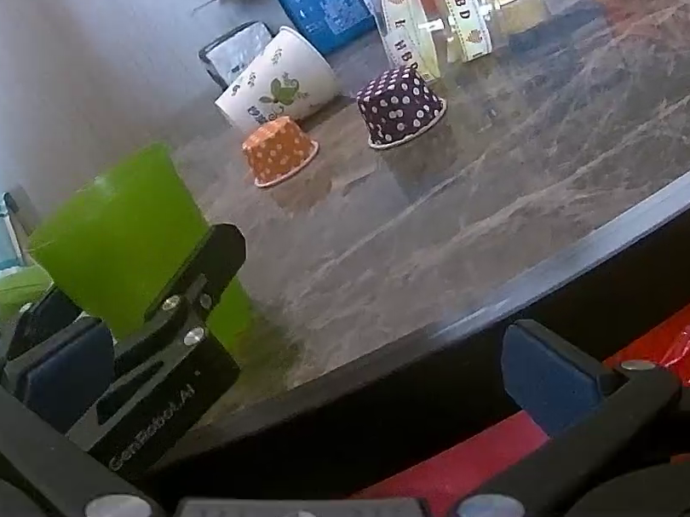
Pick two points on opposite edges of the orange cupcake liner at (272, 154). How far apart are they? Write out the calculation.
Physical size ≈ 4.1 cm
Edges: (250, 172), (303, 131)
Apparent size = √((303 - 250)² + (172 - 131)²) = 67 px
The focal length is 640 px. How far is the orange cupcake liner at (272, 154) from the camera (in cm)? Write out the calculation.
Distance from the camera = focal length × physical size / apparent size = 640 × 4.1 / 67 = 39.2 cm
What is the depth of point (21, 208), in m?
0.963
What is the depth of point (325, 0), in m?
0.630
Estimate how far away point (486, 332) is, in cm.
18.1
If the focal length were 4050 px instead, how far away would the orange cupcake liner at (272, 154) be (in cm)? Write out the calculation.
Distance from the camera = focal length × physical size / apparent size = 4050 × 4.1 / 67 = 247.8 cm
